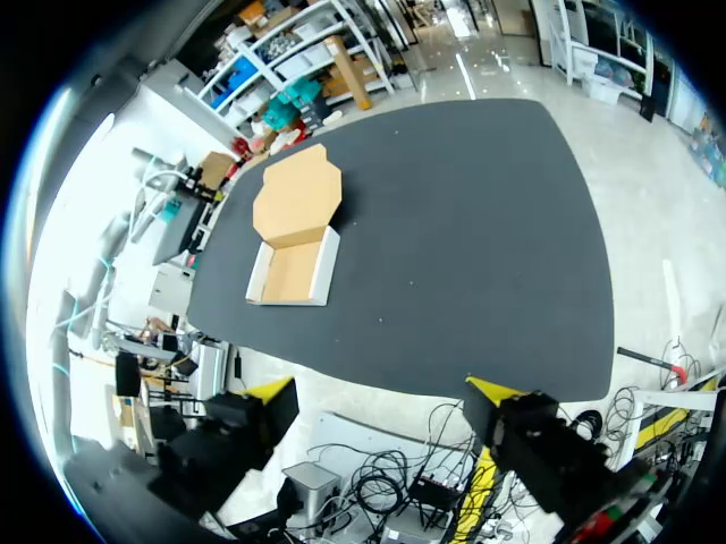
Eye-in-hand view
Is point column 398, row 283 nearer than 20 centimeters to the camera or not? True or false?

False

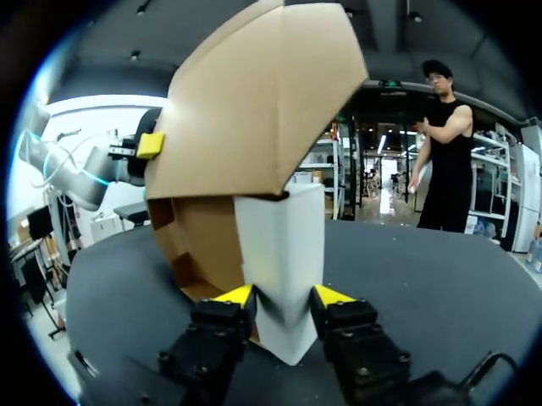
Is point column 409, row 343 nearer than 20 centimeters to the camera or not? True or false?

True

